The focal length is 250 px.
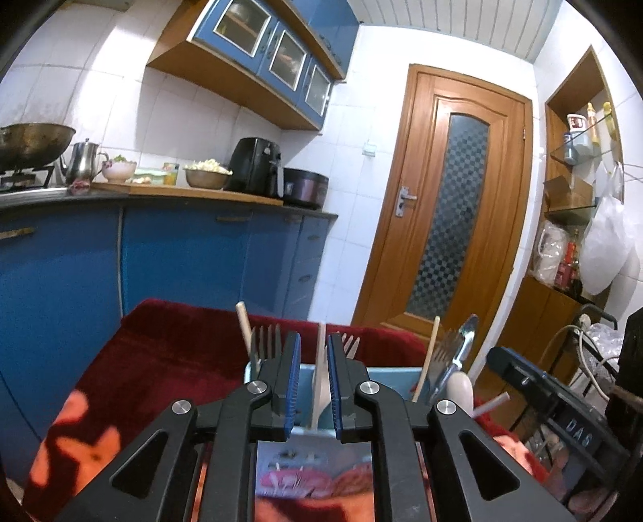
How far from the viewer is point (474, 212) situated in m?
1.179

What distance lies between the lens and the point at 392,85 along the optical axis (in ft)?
3.898

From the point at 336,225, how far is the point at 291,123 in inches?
28.63

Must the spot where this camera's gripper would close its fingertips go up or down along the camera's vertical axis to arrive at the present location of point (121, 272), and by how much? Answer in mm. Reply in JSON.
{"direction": "up", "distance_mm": 40}

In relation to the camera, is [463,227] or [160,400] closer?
[160,400]

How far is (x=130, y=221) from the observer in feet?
1.346

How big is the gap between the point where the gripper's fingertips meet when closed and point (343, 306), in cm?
147.3

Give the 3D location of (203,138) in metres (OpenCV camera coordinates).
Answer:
(-0.553, -0.670, 0.992)

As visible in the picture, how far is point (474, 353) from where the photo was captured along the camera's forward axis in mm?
1277

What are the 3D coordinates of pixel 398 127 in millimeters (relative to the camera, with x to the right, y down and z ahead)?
(496, -887, 1242)

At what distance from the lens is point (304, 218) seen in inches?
45.87

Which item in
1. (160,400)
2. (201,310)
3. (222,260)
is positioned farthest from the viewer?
(222,260)

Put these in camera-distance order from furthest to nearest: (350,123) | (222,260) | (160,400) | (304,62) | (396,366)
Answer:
1. (350,123)
2. (304,62)
3. (222,260)
4. (396,366)
5. (160,400)

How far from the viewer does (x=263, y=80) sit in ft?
2.633

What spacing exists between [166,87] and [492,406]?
1.318m

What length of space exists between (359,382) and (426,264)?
1.410 m

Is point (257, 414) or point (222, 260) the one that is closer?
point (257, 414)

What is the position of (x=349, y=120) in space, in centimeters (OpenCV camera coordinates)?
(21.0, -98.0, 134.4)

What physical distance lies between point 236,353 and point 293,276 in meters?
0.944

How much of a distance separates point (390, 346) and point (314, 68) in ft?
4.786

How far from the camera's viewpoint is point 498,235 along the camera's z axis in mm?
1130

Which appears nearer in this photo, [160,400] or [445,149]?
[160,400]

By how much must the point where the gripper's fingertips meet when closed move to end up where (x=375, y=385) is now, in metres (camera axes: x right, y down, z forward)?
(0.021, 0.004, -0.051)

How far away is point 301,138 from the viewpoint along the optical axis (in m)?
1.480

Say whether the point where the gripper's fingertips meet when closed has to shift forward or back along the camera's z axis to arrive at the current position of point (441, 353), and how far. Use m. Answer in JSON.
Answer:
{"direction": "forward", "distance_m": 0.075}

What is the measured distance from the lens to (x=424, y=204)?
50.45 inches

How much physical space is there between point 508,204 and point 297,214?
1.193 metres
